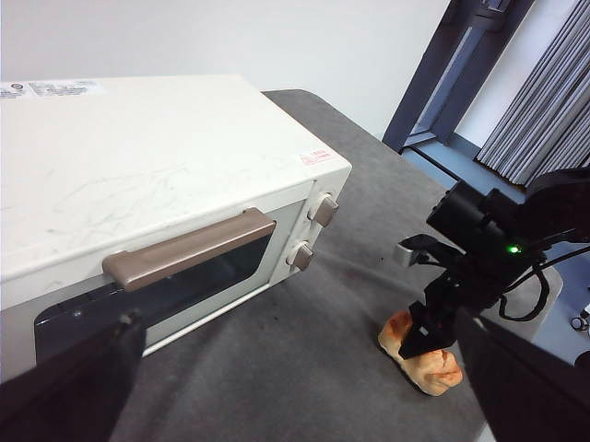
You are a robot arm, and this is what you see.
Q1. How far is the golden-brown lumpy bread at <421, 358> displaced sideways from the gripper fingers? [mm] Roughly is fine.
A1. right by 140 millimetres

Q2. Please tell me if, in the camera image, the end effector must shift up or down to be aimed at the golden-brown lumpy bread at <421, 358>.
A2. down

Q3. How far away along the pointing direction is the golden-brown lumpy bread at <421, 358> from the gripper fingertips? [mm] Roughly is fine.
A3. 303 millimetres

